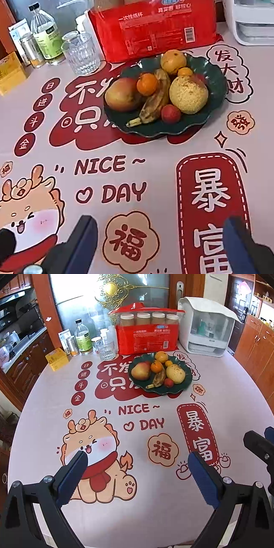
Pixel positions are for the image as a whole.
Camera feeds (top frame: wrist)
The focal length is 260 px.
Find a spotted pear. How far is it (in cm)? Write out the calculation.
Position in the image: (189, 94)
Opposite edges: (175, 78), (201, 109)
Apparent size = √((201 − 175)² + (109 − 78)²) = 40 px
True size ≈ 7.0 cm
Depth = focal length × true size / apparent size = 260 × 7.0 / 40 = 45.5 cm
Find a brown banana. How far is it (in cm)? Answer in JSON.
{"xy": [155, 105], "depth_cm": 44.3}
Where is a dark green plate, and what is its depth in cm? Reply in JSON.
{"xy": [216, 98], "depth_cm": 44.5}
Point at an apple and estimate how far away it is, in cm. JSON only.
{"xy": [123, 94], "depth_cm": 44.5}
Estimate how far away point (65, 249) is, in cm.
9.3
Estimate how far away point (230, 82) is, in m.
0.500
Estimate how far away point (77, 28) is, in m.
0.672
